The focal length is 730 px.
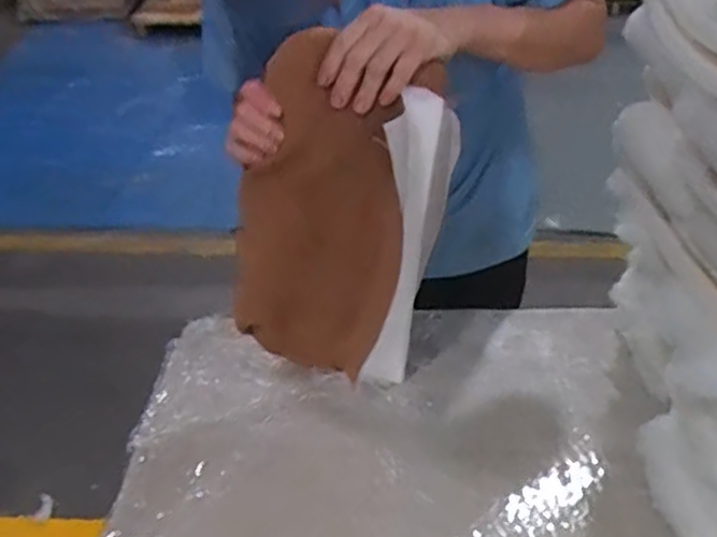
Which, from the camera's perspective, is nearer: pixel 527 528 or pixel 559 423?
pixel 527 528

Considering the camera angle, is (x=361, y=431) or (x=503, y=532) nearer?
(x=503, y=532)

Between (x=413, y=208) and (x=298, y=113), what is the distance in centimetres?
16.4

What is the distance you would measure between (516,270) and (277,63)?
544 mm

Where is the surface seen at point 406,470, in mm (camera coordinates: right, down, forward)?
(57, 238, 857)

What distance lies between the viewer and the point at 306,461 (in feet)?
2.81

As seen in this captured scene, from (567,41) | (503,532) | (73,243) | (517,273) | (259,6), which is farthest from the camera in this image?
(73,243)

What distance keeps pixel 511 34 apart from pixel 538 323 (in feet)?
1.47

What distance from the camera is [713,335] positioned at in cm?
67.5

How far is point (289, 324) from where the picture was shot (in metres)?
0.93

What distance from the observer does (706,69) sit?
602 millimetres

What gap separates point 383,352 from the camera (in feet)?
2.91

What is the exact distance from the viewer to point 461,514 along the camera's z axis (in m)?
0.82

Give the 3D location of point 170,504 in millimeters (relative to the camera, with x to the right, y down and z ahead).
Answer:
(-207, 259, 801)

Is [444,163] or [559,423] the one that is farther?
[559,423]

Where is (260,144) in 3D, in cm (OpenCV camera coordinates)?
(-11.2, -14.3, 83.6)

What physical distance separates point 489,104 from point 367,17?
0.32 metres

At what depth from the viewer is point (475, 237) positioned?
110.3cm

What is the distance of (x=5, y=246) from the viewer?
261.0cm

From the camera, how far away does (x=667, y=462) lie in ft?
2.53

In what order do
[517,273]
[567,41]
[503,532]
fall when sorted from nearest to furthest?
1. [503,532]
2. [567,41]
3. [517,273]

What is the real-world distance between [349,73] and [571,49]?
28.0 centimetres

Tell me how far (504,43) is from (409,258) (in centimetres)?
25.4
